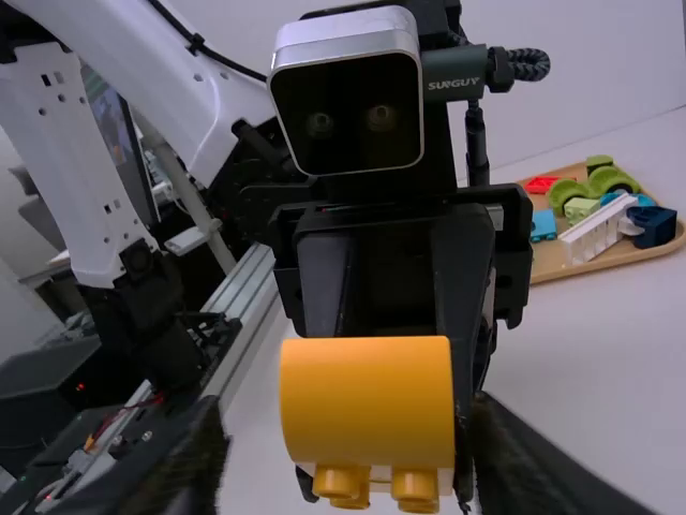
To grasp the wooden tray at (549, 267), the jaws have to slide right.
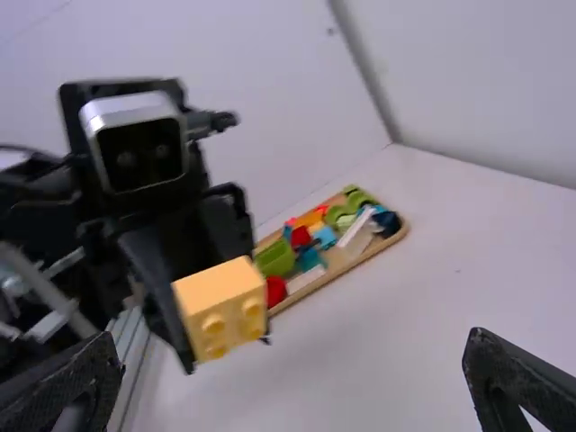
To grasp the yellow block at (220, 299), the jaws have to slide left.
